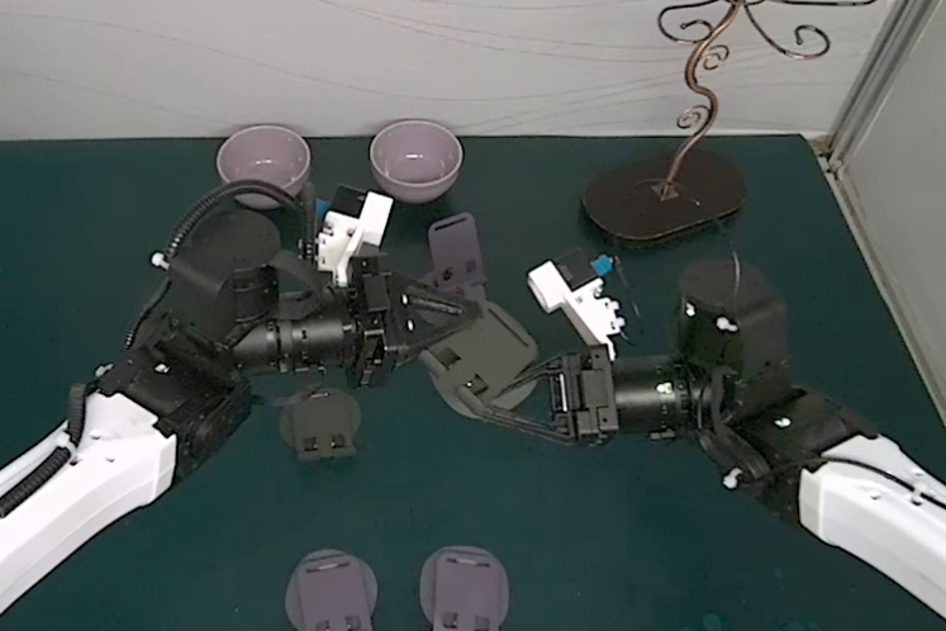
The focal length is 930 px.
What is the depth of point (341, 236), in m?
0.711
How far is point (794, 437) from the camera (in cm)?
60.8
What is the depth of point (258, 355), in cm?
64.1
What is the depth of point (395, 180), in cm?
113.5
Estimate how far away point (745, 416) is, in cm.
63.7
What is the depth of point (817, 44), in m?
0.868
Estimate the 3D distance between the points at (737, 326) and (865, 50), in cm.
73.4
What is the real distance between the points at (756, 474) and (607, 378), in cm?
11.3
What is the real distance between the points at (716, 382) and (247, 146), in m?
0.684
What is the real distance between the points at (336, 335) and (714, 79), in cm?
60.4
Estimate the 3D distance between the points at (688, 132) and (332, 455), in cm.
55.7
